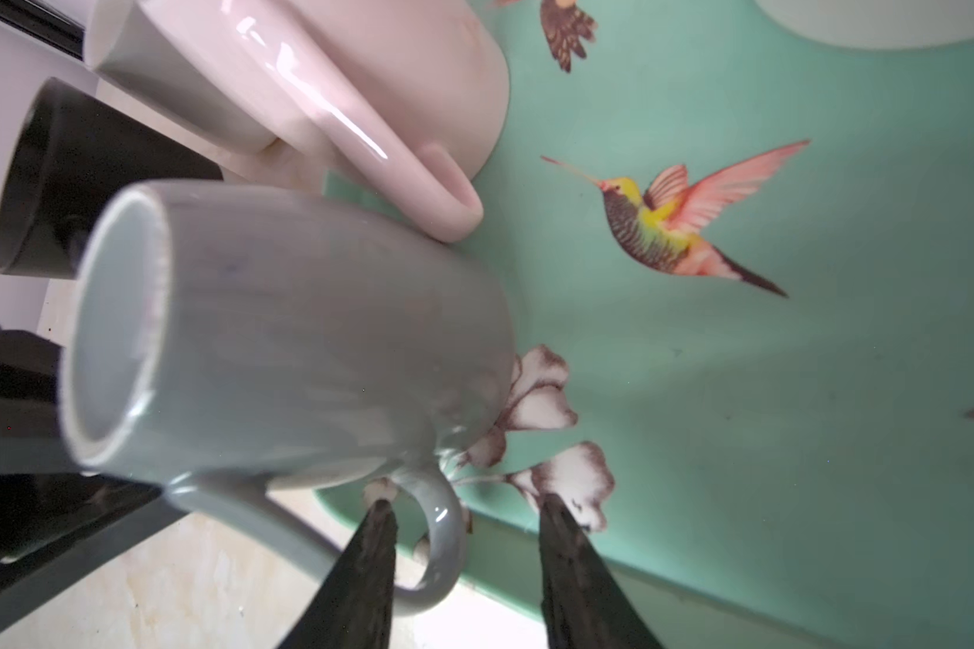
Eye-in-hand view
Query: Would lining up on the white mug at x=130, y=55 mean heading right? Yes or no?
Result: no
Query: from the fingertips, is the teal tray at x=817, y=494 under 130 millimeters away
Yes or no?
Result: yes
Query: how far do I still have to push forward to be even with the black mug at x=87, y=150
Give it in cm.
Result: 11.6
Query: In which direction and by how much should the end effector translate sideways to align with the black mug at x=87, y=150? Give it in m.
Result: left 0.158
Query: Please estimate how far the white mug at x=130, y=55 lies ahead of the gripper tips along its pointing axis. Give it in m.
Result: 0.160
